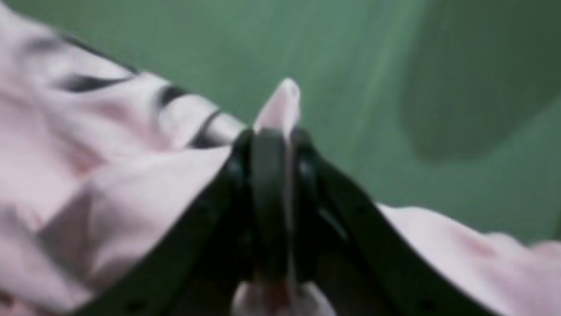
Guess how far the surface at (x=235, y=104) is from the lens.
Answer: roughly 0.202 meters
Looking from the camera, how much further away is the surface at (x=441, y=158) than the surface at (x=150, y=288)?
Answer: roughly 0.136 meters
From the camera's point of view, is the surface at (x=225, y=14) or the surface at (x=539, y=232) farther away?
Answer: the surface at (x=225, y=14)
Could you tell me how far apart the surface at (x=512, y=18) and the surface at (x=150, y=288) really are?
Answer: roughly 0.251 meters
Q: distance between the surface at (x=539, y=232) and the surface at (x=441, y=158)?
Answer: roughly 0.063 meters
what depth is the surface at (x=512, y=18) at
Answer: roughly 0.219 meters
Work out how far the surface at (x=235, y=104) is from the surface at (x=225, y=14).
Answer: roughly 0.057 meters
